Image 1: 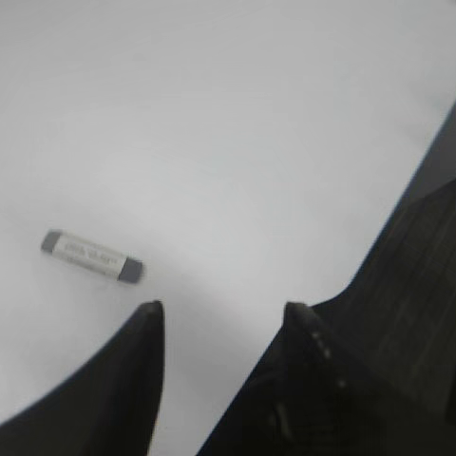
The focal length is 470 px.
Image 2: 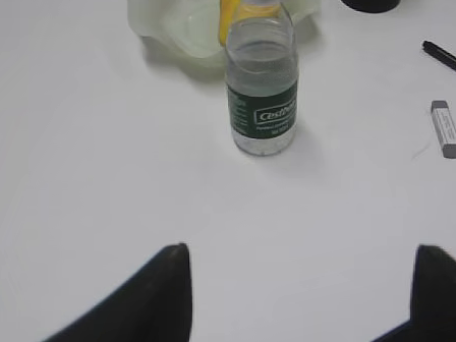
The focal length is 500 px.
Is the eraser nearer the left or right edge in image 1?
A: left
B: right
A

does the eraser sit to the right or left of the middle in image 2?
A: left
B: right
B

